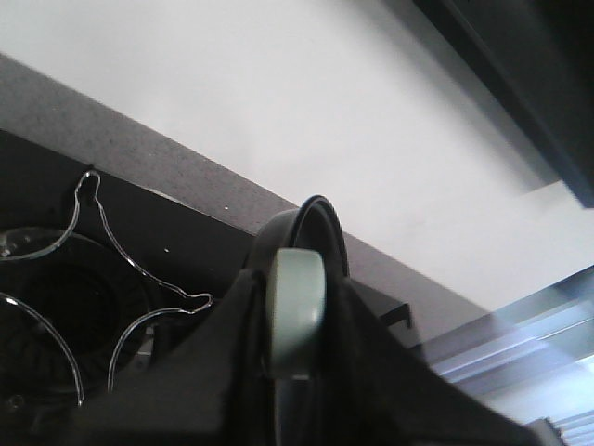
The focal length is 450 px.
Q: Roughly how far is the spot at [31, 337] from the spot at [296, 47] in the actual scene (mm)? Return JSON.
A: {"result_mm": 359}
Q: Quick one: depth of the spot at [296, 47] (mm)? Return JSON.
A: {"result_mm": 485}
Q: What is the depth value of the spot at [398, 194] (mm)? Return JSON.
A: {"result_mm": 720}
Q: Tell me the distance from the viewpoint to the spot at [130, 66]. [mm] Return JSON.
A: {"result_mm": 476}
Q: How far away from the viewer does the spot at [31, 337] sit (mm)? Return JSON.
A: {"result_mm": 279}
